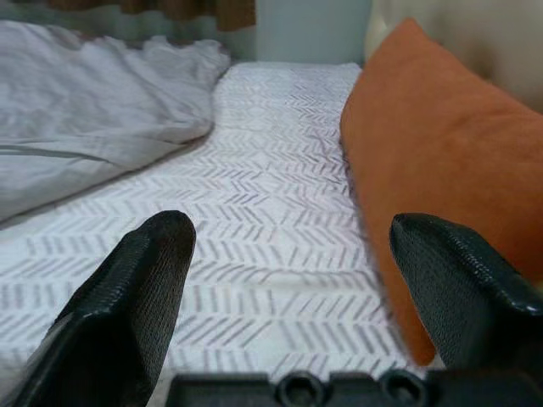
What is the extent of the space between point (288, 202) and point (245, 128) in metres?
0.257

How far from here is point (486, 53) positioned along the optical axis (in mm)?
477

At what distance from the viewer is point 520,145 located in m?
0.274

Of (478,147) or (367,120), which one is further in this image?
(367,120)

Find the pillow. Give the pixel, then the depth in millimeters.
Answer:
[433, 144], 349 millimeters

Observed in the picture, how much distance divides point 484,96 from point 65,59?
955 millimetres

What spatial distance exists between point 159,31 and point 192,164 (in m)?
0.653

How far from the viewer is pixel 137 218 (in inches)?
18.53

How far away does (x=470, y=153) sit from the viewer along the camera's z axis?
0.304 m

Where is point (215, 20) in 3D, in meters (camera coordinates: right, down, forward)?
(-0.152, -0.482, 0.913)

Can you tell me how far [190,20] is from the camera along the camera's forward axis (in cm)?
96.7

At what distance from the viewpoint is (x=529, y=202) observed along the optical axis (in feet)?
0.825

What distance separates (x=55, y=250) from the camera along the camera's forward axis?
0.414m

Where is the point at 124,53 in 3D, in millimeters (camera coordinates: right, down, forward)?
(-409, -405, 938)

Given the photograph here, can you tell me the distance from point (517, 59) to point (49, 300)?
24.12 inches

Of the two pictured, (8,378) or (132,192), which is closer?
(8,378)

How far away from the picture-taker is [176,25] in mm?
1001

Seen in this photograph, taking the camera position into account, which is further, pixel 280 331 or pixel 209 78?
pixel 209 78
